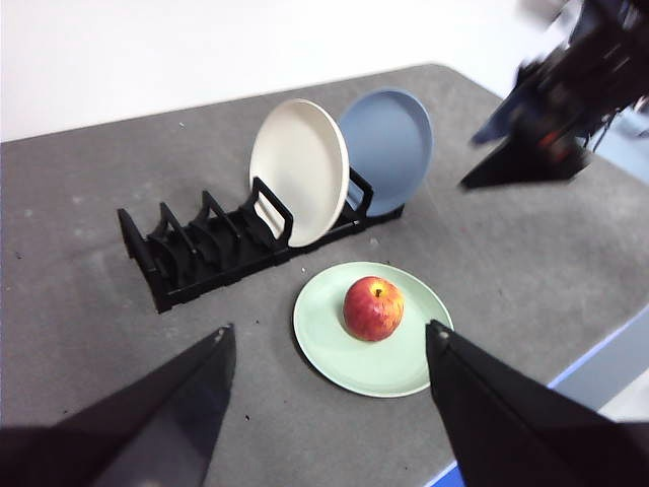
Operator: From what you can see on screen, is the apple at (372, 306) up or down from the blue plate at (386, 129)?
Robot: Down
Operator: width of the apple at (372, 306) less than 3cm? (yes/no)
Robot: No
